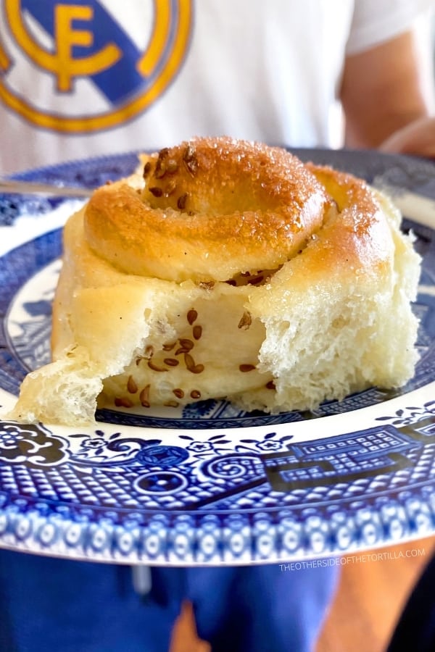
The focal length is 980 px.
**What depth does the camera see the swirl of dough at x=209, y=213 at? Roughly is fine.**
10 in.

